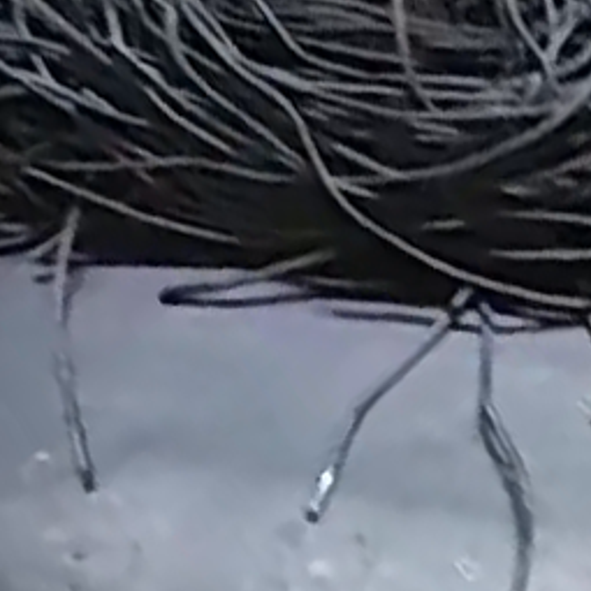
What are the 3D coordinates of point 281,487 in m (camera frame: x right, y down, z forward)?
(-0.003, 0.049, 0.391)

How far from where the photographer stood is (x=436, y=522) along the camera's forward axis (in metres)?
0.386

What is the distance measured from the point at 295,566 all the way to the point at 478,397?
7.4 centimetres

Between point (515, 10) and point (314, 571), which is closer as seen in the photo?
point (314, 571)

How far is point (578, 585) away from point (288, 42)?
0.626 feet

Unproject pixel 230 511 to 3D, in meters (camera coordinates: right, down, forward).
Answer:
(-0.016, 0.055, 0.389)

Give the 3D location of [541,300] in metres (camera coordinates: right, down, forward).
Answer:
(0.072, 0.001, 0.438)

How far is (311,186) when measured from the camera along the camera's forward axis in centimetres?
43.3

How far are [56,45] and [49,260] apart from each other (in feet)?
0.211

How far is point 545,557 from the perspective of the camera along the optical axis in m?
0.377

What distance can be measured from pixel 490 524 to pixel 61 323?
13.5 cm

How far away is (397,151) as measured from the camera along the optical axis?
441 millimetres

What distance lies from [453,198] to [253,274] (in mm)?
63

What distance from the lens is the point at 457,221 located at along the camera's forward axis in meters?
0.427

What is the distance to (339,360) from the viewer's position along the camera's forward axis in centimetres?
42.3

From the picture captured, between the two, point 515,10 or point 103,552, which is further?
point 515,10

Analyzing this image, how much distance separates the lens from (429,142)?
44.0cm

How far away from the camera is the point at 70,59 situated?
1.475 ft

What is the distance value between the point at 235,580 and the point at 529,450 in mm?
86

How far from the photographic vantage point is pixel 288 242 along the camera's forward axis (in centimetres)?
43.9
